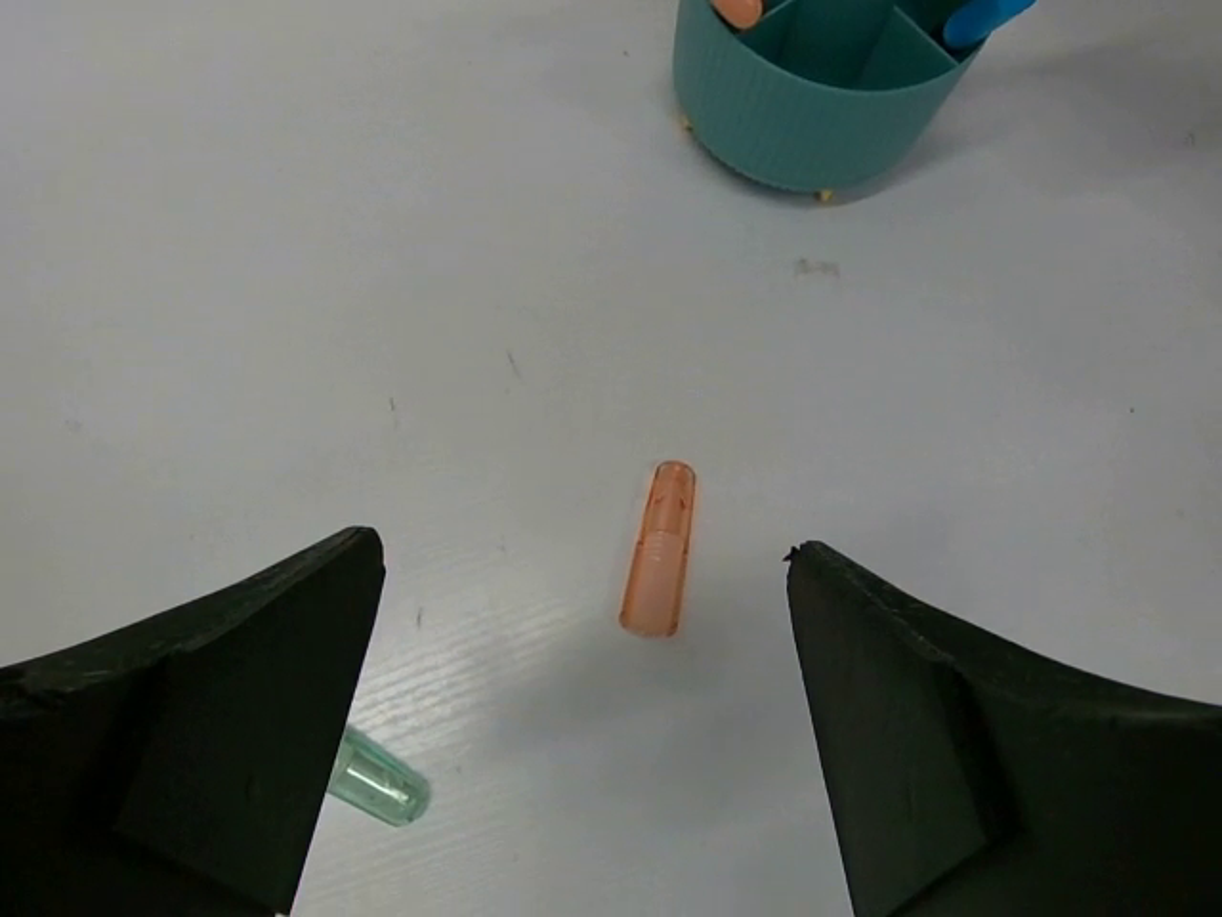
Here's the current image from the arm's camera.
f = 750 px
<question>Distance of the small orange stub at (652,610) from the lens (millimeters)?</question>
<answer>approximately 347 millimeters</answer>
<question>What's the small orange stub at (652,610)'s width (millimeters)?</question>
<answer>approximately 24 millimeters</answer>
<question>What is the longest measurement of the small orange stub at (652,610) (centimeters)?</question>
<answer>approximately 8.5 centimeters</answer>
